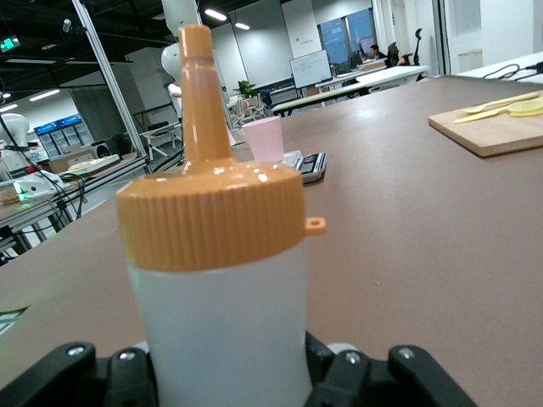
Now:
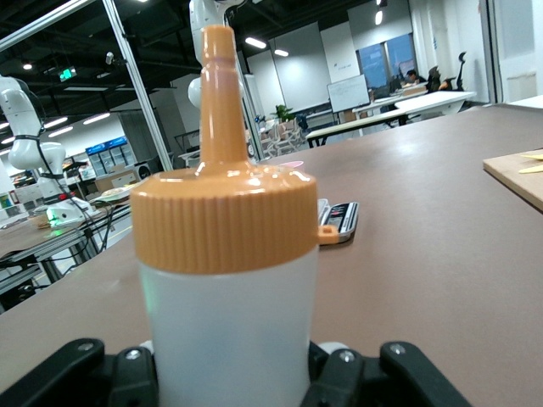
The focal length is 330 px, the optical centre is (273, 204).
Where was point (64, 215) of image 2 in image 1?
[33, 188]
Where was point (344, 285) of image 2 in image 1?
[319, 206]
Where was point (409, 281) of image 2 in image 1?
[368, 198]
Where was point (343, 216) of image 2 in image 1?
[314, 162]
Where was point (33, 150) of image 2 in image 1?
out of view
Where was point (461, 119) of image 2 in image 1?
[414, 88]
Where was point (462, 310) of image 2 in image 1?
[405, 208]
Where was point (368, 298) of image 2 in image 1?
[338, 211]
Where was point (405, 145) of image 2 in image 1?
[365, 111]
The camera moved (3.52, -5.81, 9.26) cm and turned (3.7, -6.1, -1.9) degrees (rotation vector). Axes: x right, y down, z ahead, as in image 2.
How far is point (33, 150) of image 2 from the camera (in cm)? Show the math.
Match in image 1: out of view, so can't triangulate
Depth ≈ 147.1 cm
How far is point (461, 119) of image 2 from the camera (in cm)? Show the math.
Match in image 1: (414, 88)
Lens distortion: small
Without the rotation = (414, 88) rotated by (-3.7, 6.1, 1.9) degrees = (458, 111)
Disparity in y = 111 - 119 = -8 px, too small to triangulate
Depth ≈ 132.6 cm
